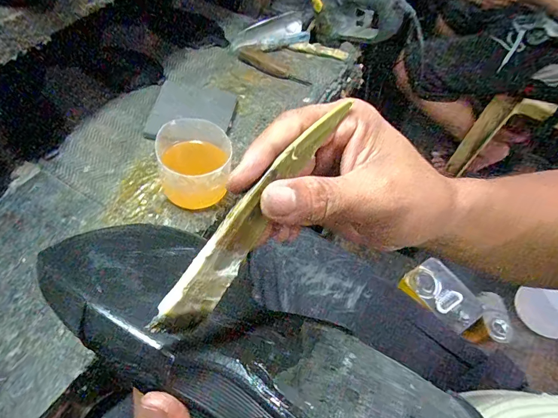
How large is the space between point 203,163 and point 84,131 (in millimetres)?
211

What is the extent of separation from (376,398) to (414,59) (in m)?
1.002

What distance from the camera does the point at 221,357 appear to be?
0.584 ft

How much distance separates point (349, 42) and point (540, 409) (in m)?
0.639

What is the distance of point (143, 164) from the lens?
50.9 cm

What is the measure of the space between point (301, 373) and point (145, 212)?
0.350 m

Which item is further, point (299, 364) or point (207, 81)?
point (207, 81)

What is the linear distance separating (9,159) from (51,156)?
0.059 metres

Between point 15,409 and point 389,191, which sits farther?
point 15,409

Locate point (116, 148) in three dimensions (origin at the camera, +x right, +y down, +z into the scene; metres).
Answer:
(-0.236, -0.087, 0.530)

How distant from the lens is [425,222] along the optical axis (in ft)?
0.683

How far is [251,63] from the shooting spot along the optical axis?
650 mm

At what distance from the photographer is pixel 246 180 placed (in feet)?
0.566

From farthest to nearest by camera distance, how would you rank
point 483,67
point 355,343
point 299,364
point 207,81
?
point 483,67, point 207,81, point 355,343, point 299,364

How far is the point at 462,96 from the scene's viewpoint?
107.5 centimetres

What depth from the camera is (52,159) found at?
0.518 meters

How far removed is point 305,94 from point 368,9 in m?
0.212

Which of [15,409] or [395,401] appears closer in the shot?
[395,401]

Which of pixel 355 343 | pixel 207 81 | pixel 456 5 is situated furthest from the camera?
pixel 456 5

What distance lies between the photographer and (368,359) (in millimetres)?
215

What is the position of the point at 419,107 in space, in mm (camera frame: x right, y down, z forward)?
(408, -296, 1158)

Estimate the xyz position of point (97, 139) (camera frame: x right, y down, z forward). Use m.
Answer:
(-0.270, -0.103, 0.543)

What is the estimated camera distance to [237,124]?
22.53 inches
